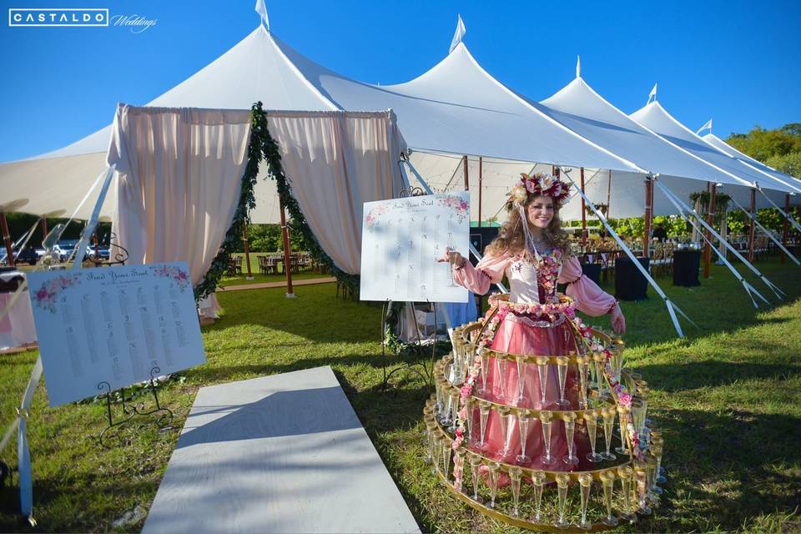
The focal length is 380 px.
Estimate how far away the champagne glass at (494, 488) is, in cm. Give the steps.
Endpoints: (492, 464), (494, 506)
Actual span ≈ 21.9 cm
Span in the image = √((494 − 492)² + (506 − 464)²) = 42 px
Distance = focal length × actual span ÷ span in the image = 380 × 21.9 ÷ 42 = 198.1 cm
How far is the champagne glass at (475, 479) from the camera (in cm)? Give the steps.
Endpoints: (471, 454), (477, 500)
Actual span ≈ 24.6 cm
Span in the image = √((477 − 471)² + (500 − 454)²) = 46 px
Distance = focal length × actual span ÷ span in the image = 380 × 24.6 ÷ 46 = 203.2 cm
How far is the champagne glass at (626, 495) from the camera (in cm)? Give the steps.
Endpoints: (622, 466), (628, 518)
Actual span ≈ 25.7 cm
Span in the image = √((628 − 622)² + (518 − 466)²) = 52 px
Distance = focal length × actual span ÷ span in the image = 380 × 25.7 ÷ 52 = 187.8 cm
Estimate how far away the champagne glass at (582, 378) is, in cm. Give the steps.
Endpoints: (581, 355), (583, 408)
Actual span ≈ 27.4 cm
Span in the image = √((583 − 581)² + (408 − 355)²) = 53 px
Distance = focal length × actual span ÷ span in the image = 380 × 27.4 ÷ 53 = 196.5 cm
